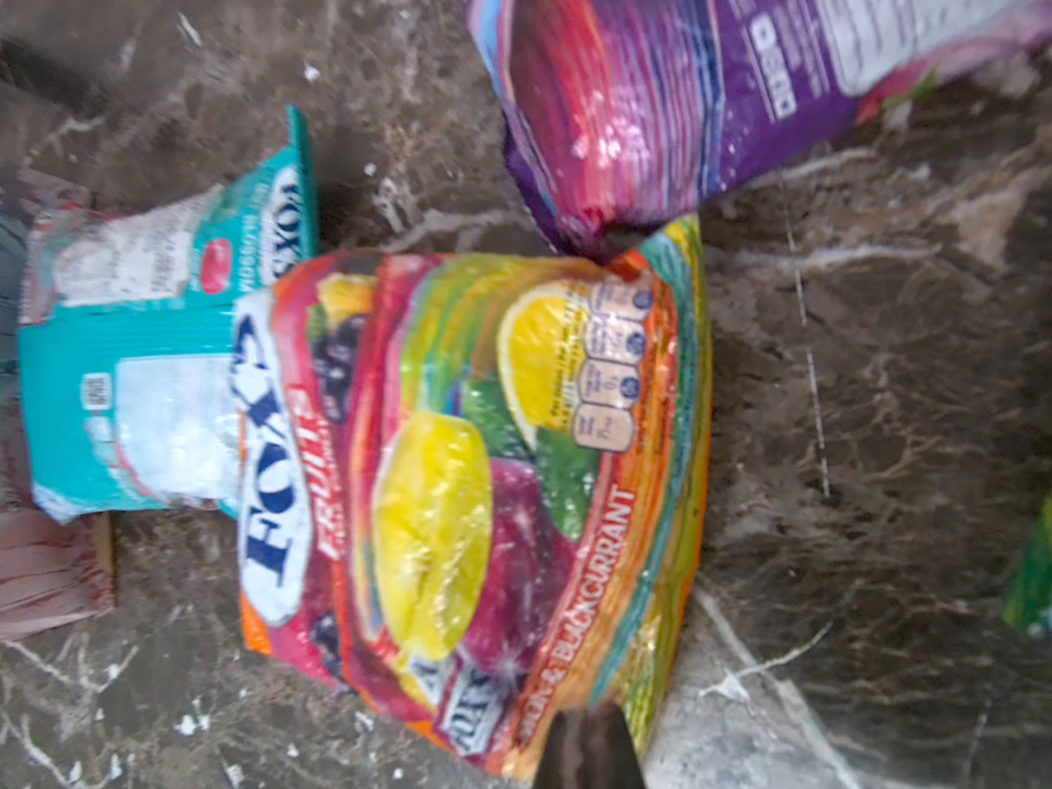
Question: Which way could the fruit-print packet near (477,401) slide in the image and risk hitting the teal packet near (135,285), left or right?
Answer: left

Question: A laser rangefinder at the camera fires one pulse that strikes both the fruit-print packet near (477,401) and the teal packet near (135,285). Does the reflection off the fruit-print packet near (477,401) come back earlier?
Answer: yes

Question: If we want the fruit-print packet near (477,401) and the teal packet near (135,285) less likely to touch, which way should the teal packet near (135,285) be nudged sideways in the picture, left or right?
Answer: left

